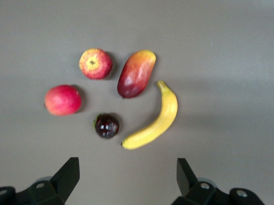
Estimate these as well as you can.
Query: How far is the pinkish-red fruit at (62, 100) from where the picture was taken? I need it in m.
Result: It's about 0.372 metres away.
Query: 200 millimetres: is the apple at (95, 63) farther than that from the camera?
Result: Yes
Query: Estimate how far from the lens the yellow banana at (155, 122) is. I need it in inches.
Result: Roughly 15.6 inches from the viewpoint.
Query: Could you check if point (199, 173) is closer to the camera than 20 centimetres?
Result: No
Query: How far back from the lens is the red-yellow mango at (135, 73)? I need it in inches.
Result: 14.1 inches from the camera.
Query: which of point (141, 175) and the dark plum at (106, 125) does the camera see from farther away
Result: Point (141, 175) sits farther back.
